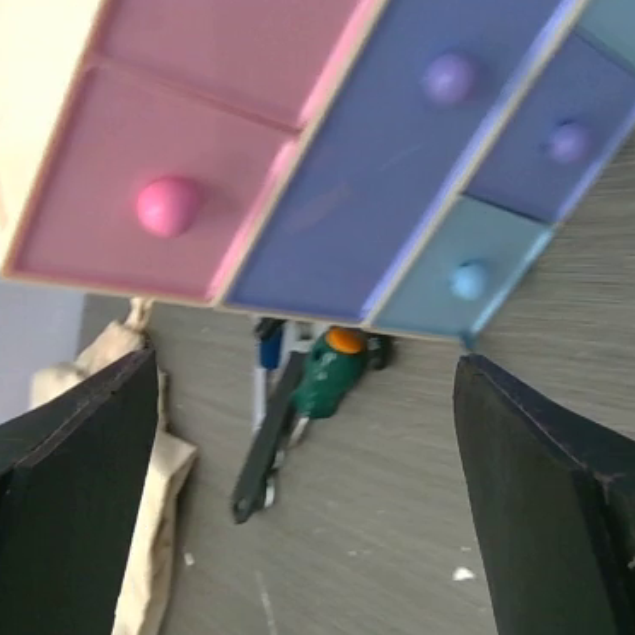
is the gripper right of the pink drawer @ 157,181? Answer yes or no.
yes
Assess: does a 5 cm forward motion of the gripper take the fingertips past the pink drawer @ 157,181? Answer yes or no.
no
